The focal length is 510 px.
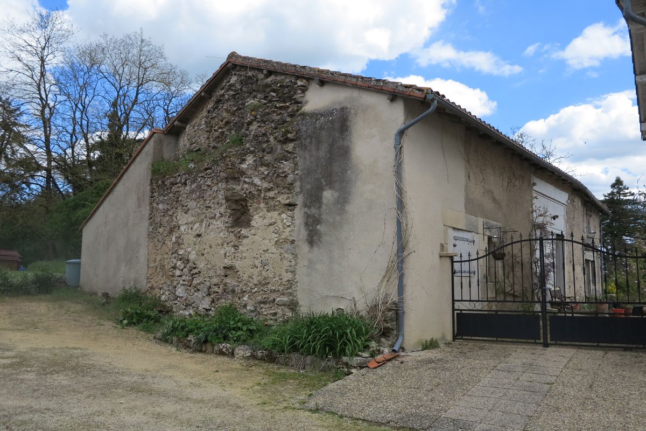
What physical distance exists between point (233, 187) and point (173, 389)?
4489 millimetres

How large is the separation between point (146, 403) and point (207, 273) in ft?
15.8

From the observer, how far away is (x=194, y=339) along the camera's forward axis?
8758mm

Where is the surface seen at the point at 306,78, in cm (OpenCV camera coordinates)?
(-30, -242, 903)

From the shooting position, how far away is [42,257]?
26.0m

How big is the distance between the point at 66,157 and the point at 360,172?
22.3 meters

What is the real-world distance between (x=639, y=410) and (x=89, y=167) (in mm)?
25832

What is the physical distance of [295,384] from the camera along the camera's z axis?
651 centimetres

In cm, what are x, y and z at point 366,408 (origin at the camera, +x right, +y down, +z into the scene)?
(45, 197, 521)

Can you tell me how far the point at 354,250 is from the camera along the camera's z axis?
8078 mm

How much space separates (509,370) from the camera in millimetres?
6332

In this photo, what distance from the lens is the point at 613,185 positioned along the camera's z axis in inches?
1247

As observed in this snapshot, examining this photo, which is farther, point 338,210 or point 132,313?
point 132,313

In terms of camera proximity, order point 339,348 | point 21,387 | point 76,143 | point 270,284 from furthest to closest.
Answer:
point 76,143
point 270,284
point 339,348
point 21,387

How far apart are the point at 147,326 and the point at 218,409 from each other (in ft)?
19.1

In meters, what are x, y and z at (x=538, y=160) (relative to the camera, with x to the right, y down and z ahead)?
(4.60, -1.18, 10.91)

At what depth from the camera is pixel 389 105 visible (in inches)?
311

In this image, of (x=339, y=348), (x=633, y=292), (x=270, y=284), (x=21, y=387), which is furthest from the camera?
(x=633, y=292)

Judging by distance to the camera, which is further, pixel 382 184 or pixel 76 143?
pixel 76 143

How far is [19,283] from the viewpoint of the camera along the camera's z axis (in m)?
14.4

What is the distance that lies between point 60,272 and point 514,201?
14424 mm

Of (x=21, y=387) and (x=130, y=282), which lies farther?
(x=130, y=282)

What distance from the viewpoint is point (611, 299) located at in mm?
13984
